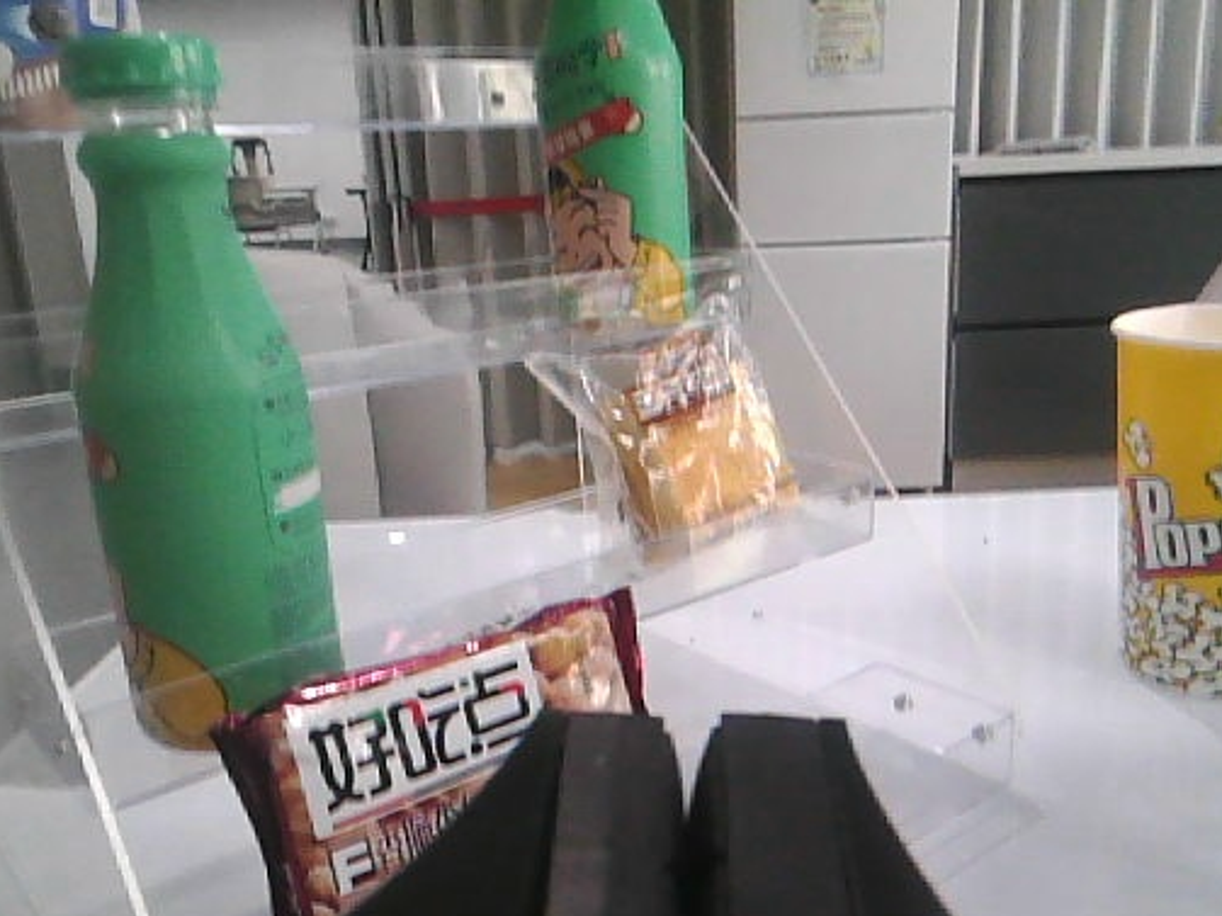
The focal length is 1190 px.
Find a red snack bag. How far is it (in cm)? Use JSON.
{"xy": [353, 766], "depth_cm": 34.7}
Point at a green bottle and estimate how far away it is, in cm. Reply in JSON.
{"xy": [190, 389], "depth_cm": 34.3}
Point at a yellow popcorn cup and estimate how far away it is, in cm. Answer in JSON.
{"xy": [1206, 540], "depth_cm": 56.8}
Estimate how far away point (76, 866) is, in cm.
49.6
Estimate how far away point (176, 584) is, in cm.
35.7
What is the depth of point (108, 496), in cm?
35.4
